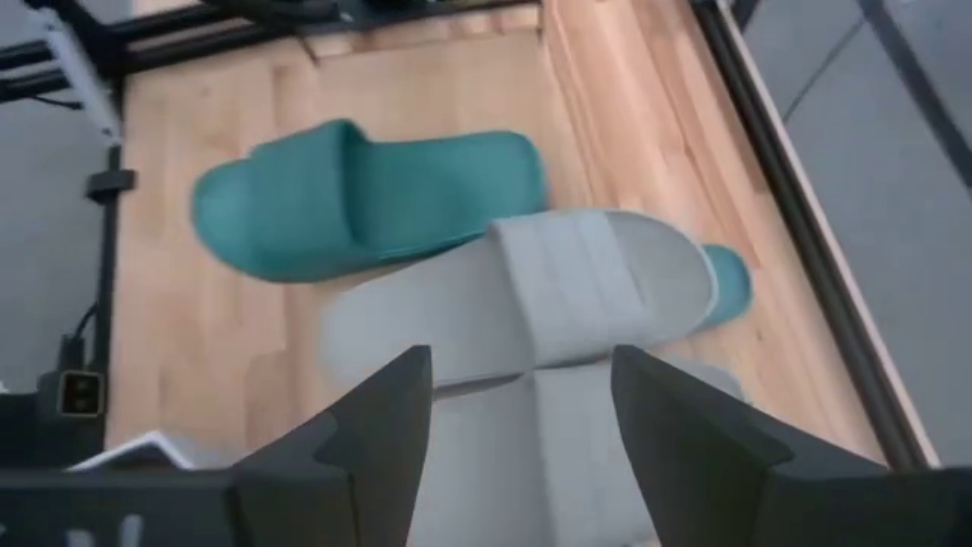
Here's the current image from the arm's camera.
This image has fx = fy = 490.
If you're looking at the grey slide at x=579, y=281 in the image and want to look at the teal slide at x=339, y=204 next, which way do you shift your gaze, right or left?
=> Left
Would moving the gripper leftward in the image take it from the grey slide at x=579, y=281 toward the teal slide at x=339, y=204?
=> Yes
